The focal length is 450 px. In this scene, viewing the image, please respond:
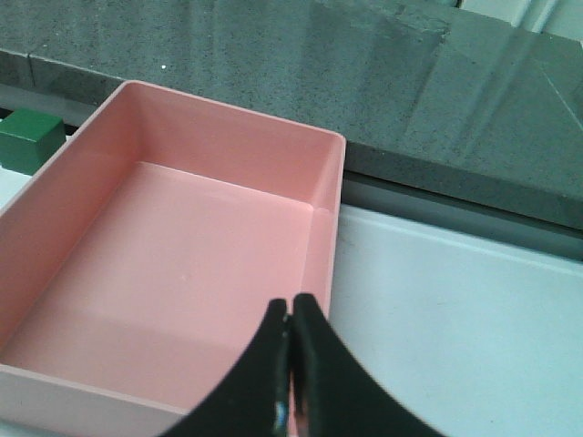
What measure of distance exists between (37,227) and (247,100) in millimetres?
257

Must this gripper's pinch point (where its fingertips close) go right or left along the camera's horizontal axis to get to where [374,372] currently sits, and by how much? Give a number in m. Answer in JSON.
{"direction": "right", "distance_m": 0.074}

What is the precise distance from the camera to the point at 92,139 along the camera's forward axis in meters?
0.42

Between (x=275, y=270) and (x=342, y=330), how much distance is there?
8.8 cm

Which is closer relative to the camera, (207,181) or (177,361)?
(177,361)

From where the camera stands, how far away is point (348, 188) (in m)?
0.55

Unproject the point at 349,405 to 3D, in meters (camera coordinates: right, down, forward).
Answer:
(0.009, 0.030, 0.068)

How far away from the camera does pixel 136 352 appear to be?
0.36m

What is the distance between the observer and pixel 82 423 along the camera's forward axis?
0.28m

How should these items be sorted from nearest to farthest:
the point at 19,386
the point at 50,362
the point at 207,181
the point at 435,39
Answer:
the point at 19,386 < the point at 50,362 < the point at 207,181 < the point at 435,39

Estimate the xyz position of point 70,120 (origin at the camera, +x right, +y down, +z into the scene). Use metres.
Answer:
(-0.257, -0.103, 0.534)

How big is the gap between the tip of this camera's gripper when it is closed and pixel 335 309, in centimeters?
33.7

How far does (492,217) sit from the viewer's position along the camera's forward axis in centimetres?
55.1

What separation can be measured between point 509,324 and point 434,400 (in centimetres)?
14.1

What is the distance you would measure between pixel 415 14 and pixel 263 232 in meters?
0.63

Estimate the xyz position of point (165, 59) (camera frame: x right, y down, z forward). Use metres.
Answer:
(-0.147, -0.177, 0.539)

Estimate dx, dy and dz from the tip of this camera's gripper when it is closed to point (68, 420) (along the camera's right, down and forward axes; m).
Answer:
(-0.140, 0.101, 0.166)

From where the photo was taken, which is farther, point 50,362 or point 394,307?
point 394,307

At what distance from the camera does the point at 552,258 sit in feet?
1.89

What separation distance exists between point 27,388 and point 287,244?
283mm

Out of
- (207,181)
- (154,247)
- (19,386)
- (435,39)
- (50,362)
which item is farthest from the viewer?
(435,39)

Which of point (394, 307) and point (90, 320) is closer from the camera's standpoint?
point (90, 320)

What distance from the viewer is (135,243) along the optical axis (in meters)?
0.44

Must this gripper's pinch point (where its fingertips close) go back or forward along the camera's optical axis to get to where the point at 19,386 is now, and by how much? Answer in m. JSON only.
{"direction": "forward", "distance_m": 0.138}

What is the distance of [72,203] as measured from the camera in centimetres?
40.4

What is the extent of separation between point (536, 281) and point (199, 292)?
0.39 meters

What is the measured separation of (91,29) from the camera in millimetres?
552
